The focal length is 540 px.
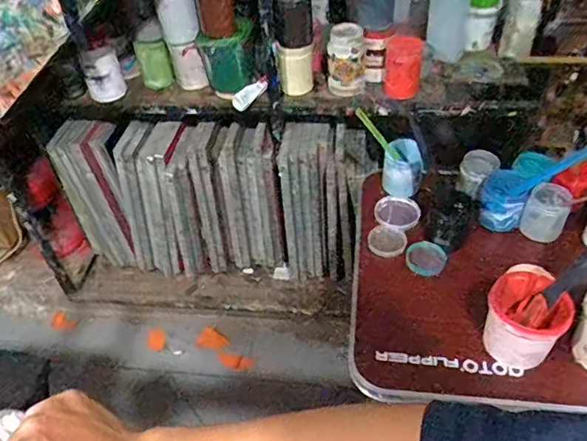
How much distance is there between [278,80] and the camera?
4.622ft

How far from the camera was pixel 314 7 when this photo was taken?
138.2 centimetres

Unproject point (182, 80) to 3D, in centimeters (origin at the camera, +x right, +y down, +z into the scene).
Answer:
(-29.8, -37.8, 144.9)

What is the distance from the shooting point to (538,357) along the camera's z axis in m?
0.90

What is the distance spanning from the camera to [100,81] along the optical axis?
1.43 meters

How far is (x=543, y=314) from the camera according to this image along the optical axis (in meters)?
0.90

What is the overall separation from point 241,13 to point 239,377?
1105 mm

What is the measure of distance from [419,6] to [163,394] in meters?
1.44

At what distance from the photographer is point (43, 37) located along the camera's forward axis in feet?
3.77

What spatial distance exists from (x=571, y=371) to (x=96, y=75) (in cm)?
128.5

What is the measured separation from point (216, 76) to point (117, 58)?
26.0 cm

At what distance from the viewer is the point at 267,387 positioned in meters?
1.73

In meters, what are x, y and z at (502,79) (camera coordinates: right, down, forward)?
(0.569, -0.384, 1.463)

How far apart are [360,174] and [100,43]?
762mm

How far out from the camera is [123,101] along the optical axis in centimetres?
147.7

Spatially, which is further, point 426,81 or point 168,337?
point 168,337

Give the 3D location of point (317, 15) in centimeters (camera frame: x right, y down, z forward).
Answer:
(6.2, -52.9, 138.6)

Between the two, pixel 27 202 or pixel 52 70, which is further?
pixel 27 202

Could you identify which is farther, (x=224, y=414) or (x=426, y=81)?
(x=224, y=414)

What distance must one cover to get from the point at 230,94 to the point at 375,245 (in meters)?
0.59

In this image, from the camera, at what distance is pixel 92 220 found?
1783 mm

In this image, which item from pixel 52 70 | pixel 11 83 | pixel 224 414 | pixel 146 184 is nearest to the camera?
pixel 11 83

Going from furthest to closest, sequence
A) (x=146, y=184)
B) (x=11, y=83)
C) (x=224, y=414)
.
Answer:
(x=224, y=414), (x=146, y=184), (x=11, y=83)
